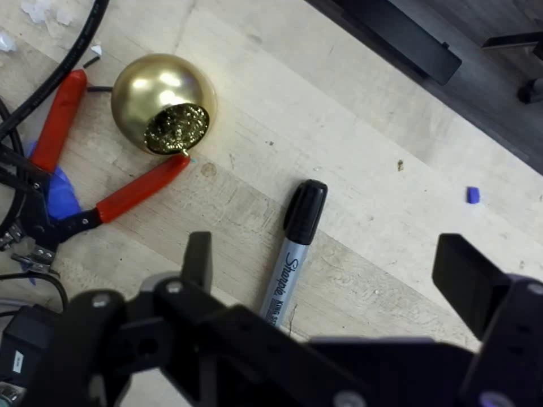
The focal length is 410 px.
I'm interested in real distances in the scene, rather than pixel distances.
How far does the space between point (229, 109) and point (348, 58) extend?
9.6cm

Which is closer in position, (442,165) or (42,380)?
(42,380)

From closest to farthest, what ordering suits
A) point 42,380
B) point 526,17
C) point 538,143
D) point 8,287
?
point 42,380, point 8,287, point 526,17, point 538,143

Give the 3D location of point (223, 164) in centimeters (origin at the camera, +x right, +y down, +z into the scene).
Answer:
(-3.9, -3.1, 33.0)

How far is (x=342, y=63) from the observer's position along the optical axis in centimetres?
31.4

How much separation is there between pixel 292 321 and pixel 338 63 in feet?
0.72

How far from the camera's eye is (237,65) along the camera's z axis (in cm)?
31.0

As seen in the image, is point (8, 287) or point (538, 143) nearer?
point (8, 287)

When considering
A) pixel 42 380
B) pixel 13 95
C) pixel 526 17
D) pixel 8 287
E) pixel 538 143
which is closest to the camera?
pixel 42 380

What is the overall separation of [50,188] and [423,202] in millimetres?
302

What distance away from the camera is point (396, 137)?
1.090ft

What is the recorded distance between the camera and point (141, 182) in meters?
0.32

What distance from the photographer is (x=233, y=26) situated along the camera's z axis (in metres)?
0.30

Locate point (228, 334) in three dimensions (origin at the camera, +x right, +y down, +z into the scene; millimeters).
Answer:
(-9, 28, 88)

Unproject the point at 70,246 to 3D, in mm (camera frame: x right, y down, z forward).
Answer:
(-169, 37, 341)

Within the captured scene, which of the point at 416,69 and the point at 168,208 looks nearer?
the point at 168,208

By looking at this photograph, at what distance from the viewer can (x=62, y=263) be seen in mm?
344

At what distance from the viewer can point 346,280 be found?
36.4cm

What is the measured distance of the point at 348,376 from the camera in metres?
0.07

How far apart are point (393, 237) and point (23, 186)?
0.30 metres

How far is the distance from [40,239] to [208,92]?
0.18 meters

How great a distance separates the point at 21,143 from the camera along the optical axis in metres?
0.31

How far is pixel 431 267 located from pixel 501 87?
110.8 centimetres
